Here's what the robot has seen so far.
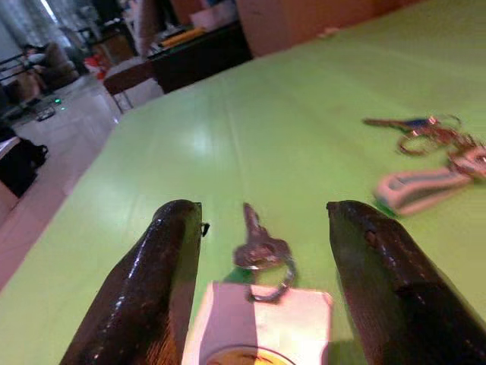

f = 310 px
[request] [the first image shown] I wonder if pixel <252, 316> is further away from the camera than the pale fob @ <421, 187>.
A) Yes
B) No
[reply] B
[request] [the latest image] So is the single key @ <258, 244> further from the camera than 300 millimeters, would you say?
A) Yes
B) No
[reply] B
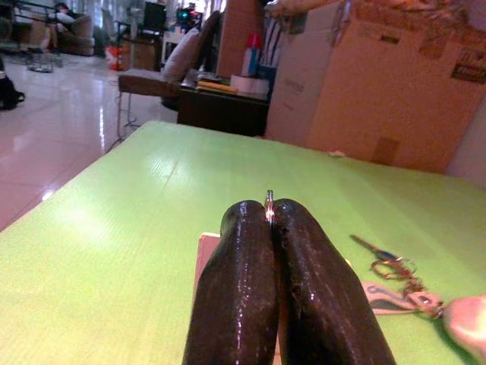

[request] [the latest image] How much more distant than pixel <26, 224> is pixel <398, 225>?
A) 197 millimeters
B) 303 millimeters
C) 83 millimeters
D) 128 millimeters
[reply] D
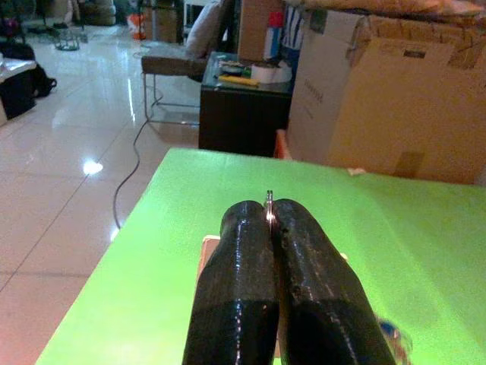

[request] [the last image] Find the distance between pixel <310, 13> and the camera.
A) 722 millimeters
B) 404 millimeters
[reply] A
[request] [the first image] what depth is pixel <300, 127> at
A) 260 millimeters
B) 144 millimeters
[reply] A
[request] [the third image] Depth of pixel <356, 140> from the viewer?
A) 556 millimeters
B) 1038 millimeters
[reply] A
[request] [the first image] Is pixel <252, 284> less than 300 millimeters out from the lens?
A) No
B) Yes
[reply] B
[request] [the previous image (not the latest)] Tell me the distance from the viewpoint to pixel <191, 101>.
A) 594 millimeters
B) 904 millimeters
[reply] B
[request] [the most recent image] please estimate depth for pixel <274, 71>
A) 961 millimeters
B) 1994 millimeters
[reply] A
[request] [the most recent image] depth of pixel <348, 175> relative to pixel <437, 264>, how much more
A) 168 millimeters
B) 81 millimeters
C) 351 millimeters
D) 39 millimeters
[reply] A
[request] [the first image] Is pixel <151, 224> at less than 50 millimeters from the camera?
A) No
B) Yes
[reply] A
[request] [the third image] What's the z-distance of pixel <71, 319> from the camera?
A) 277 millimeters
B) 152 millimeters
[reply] A
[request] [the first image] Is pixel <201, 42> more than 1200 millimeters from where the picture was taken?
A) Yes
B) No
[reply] B
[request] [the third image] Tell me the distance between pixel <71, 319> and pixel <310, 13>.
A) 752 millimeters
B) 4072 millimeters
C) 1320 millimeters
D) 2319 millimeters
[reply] A
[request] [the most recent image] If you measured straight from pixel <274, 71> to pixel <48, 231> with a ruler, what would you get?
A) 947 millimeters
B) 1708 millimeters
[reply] A
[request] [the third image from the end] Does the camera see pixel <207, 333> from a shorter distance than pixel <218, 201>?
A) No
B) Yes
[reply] B
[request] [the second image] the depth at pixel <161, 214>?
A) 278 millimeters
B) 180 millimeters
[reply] A
